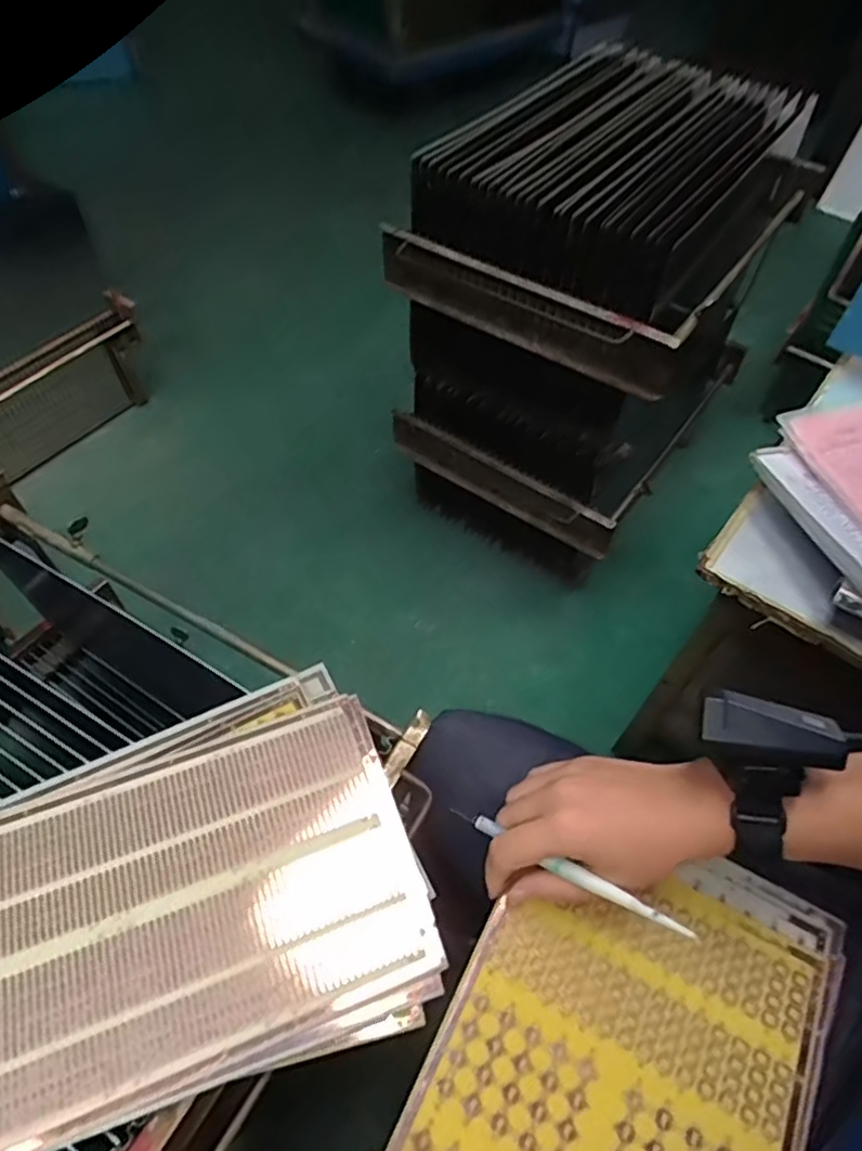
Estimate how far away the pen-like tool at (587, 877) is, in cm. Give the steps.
Opposite edges: (452, 810), (696, 935)
Real span across the view ≈ 16.0 cm
Span in pixels = √((696 - 452)² + (935 - 810)²) = 274 px
Focal length ≈ 670 px
Depth = focal length × real span / span in pixels = 670 × 16.0 / 274 = 39.1 cm
